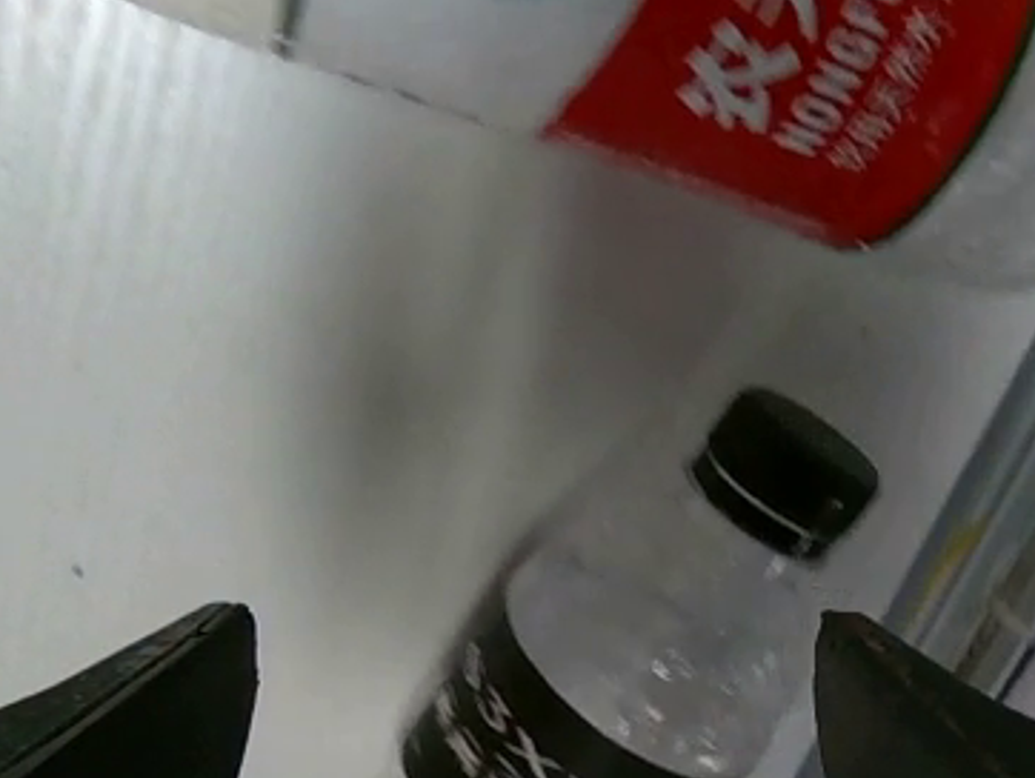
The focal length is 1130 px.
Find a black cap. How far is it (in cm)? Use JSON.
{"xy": [779, 470], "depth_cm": 20.3}
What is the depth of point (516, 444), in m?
0.232
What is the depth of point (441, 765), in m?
0.214
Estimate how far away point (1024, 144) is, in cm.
15.1
